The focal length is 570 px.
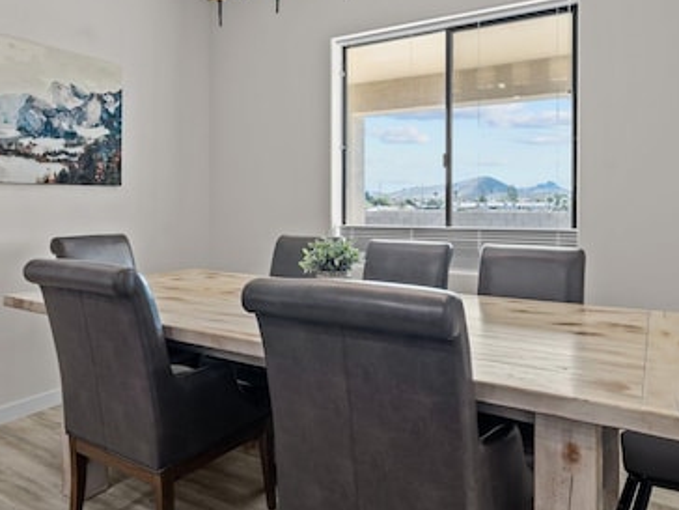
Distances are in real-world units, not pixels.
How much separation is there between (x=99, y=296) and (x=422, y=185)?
234cm

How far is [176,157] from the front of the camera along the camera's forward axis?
13.1 ft

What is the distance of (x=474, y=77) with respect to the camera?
10.8 feet

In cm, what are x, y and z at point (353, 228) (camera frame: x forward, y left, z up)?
(379, -9, 18)

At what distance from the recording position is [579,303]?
7.43 ft

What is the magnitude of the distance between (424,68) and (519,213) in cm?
109

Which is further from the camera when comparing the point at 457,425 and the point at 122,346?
the point at 122,346

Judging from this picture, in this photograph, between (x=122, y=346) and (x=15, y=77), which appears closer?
(x=122, y=346)

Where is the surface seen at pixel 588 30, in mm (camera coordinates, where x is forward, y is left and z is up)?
(2845, -1264, 1141)

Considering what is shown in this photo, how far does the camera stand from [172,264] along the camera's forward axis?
4.01 m

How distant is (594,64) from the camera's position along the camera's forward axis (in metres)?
2.84

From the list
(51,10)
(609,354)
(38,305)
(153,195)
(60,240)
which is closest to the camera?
(609,354)

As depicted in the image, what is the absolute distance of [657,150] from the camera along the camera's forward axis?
8.91 feet

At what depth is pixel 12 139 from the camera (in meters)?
2.96

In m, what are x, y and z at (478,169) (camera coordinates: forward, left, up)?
(3.32, -0.81, 0.51)

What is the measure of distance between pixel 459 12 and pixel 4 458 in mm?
3264

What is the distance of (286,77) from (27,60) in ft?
5.27

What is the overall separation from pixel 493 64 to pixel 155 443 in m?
2.69

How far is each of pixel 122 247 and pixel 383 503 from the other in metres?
2.18

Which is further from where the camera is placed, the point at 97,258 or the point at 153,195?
the point at 153,195

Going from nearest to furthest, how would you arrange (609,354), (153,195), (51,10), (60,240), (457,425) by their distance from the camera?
1. (457,425)
2. (609,354)
3. (60,240)
4. (51,10)
5. (153,195)

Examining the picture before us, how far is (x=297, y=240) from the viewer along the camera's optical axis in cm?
299

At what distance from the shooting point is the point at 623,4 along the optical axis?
275cm
